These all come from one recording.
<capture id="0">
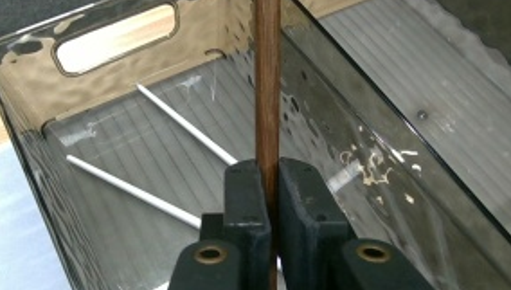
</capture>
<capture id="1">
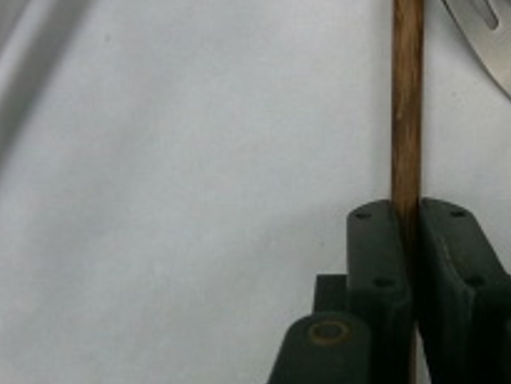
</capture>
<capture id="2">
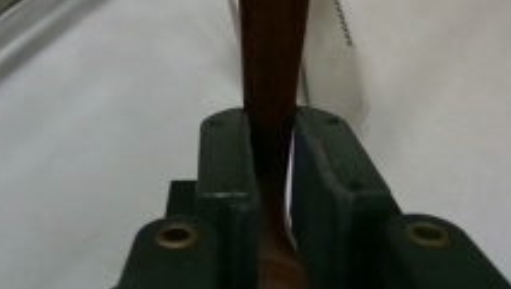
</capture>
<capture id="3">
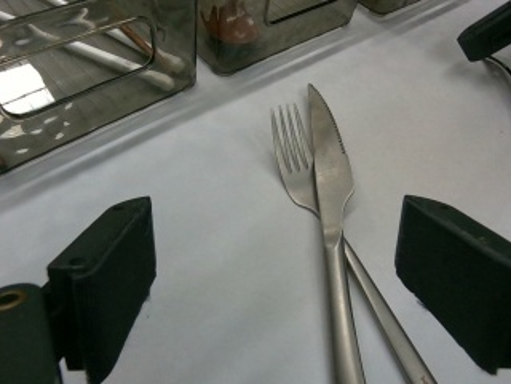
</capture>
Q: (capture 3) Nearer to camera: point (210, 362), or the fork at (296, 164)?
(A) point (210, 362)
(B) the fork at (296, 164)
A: (A) point (210, 362)
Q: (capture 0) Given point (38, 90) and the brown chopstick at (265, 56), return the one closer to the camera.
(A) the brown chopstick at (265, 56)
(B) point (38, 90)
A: (A) the brown chopstick at (265, 56)
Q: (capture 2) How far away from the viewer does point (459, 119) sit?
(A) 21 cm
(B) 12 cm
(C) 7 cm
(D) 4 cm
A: (A) 21 cm
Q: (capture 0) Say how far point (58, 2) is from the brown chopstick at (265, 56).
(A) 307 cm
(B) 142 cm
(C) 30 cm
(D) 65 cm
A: (B) 142 cm
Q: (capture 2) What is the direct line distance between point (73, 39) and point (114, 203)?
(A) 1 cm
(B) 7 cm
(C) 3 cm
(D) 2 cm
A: (B) 7 cm
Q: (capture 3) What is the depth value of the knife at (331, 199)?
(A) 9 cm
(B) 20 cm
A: (B) 20 cm
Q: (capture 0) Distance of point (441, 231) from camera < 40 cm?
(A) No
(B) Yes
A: (B) Yes
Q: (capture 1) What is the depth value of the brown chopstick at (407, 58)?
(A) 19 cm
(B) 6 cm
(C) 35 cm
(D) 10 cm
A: (D) 10 cm
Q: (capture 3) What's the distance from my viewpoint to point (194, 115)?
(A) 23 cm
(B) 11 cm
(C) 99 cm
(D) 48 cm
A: (A) 23 cm
